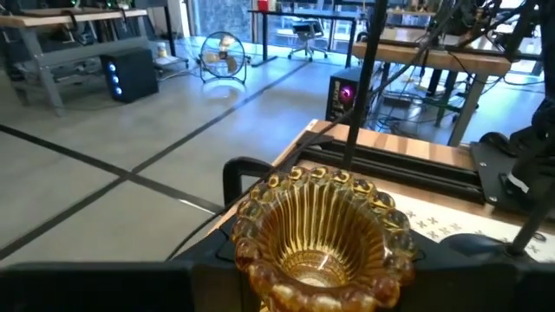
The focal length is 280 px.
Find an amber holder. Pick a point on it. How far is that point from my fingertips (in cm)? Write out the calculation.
Where the fingertips would meet: pixel (305, 208), depth ≈ 11.0 cm
Amber holder: pixel (348, 242), depth ≈ 8.9 cm
Forward = object depth - fingertip depth = 8.9 - 11.0 = -2.1 cm
Right of the fingertips ≈ 1.2 cm
Down from the fingertips ≈ 0.7 cm
Distance = √(forward² + right² + down²) = √((-2.1)² + 1.2² + 0.7²) = 2.5 cm
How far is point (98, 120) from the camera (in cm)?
266.8
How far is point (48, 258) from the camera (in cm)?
133.1
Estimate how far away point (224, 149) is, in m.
2.234
